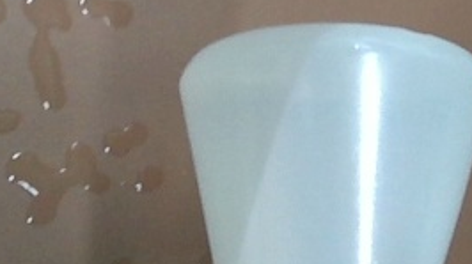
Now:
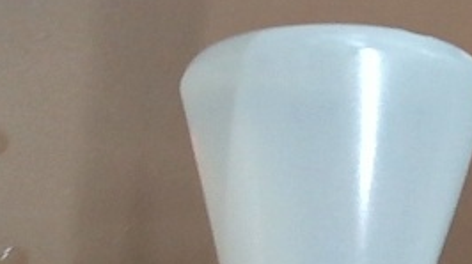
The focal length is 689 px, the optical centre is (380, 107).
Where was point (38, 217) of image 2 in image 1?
[158, 92]
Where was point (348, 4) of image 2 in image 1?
out of view
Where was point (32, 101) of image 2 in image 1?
out of view
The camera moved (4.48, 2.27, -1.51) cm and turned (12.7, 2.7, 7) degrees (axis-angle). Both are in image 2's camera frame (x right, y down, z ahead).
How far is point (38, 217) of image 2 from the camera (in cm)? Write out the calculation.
Same point in image 1: (158, 92)
Lens distortion: small
Corrected for the turn = (158, 92) rotated by (-12.7, -2.7, -7) degrees = (125, 278)
Shift in x = 125 - 38 = 87 px
Pixels from centre = 125 - 380 = -255 px
Depth = (focal length × move right - pixels from centre × move ahead) / shift = (689 × 4.48 - (-255) × (-1.51)) / 87 = (3086.72 - 385.05) / 87 = 2701.67 / 87 = 31.1 cm
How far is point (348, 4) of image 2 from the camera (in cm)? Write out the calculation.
Same point in image 1: out of view, so can't triangulate
Estimated depth ≈ 42.2 cm
